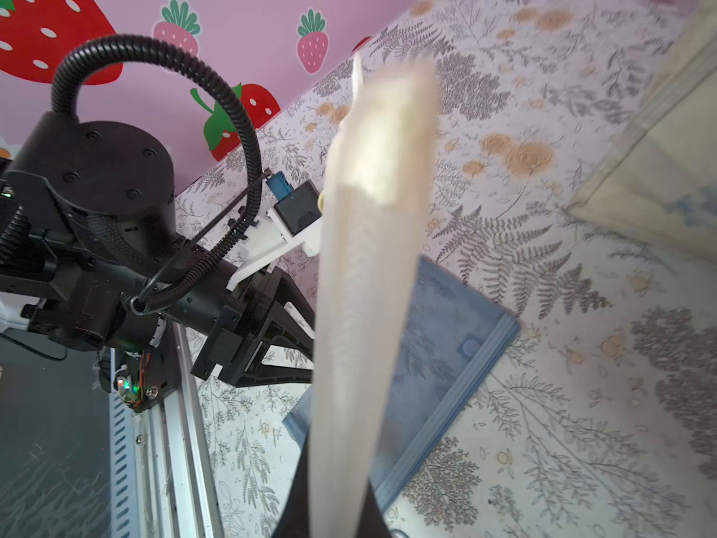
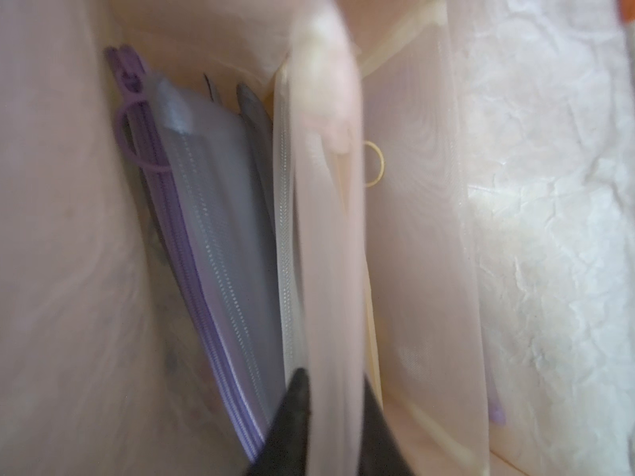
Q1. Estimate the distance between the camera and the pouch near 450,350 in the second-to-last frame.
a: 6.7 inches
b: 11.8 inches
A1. b: 11.8 inches

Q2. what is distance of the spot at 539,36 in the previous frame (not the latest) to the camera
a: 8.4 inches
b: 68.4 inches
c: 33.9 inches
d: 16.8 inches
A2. d: 16.8 inches

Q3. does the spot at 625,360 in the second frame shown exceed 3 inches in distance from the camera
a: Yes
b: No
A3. a: Yes

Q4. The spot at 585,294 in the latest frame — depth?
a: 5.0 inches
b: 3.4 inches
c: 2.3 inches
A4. a: 5.0 inches

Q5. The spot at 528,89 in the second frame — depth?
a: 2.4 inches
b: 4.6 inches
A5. b: 4.6 inches

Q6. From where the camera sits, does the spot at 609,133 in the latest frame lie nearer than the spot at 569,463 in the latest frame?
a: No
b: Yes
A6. b: Yes

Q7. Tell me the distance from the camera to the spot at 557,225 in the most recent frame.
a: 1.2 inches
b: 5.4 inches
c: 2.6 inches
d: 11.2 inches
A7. b: 5.4 inches

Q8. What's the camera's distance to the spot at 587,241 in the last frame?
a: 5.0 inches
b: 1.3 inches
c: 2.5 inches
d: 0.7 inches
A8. a: 5.0 inches

